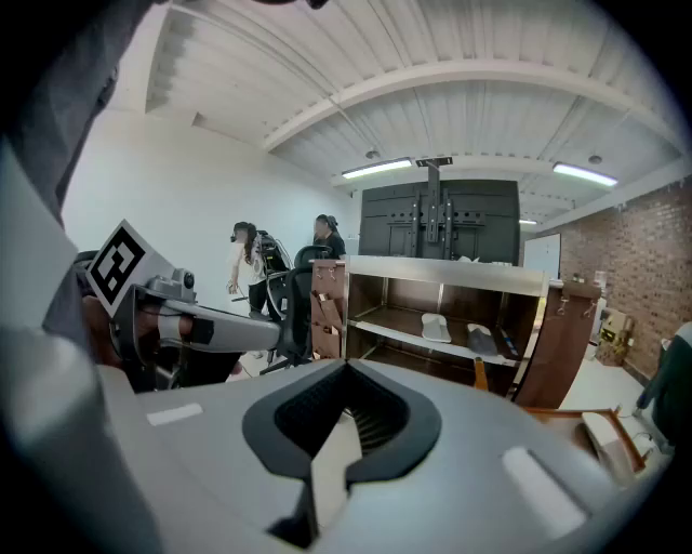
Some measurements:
### Now find how far the spot at (444, 142) is from the spot at (398, 139). (Unit: m) Leave out the unit.
0.755

### Is the spot at (383, 279) less than 3m from the camera? (Y/N)
Y

### I'd like the distance from the camera to the spot at (203, 192). (Unit: m) Leave out the unit.
1.612

### Which of the spot at (403, 264) or the spot at (463, 290) is the shorter distance from the camera?
spot at (403, 264)

### How far is the spot at (403, 264) away from the spot at (203, 192) (m)? Leave out the unit.
2.609

### Need depth of the spot at (444, 142) from the camera. (Unit: m) Leave out the unit.
1.890

